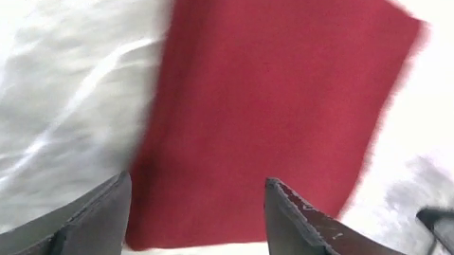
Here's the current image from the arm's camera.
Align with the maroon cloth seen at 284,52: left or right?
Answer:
Right.
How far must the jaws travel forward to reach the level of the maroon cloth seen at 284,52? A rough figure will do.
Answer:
Roughly 12cm.
